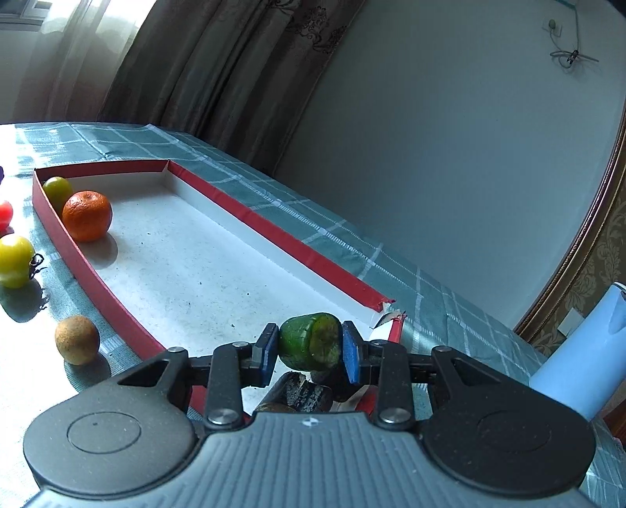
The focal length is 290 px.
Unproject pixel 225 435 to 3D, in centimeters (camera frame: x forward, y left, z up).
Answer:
(5.0, 1.7, -3.5)

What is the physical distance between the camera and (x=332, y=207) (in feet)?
4.142

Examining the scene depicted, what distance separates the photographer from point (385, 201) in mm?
1138

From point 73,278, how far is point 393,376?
0.202 m

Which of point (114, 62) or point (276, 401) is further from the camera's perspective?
point (114, 62)

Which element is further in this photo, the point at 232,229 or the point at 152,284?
the point at 232,229

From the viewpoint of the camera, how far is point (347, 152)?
1.187 metres

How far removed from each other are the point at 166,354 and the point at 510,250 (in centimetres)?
111.9

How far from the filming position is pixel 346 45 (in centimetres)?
109.4

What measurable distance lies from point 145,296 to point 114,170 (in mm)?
176

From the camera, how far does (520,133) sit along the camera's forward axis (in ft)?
2.645

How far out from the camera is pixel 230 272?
0.254 metres

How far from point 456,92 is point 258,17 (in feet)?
2.643

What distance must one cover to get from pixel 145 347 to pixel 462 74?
130.5 cm

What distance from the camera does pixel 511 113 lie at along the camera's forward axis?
2.667 feet

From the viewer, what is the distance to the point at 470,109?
90.1 cm

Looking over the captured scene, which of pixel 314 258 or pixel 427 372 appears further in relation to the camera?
pixel 314 258

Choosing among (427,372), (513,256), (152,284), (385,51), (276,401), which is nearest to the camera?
(427,372)

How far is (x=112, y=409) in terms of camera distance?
5.0 centimetres

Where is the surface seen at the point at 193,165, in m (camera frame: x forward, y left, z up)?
(0.466, 0.203, 0.167)

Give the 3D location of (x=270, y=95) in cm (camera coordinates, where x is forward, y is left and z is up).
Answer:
(108.4, 16.5, 69.7)

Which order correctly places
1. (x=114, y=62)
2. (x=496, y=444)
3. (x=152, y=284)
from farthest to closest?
1. (x=114, y=62)
2. (x=152, y=284)
3. (x=496, y=444)

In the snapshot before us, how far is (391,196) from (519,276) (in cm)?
59.8
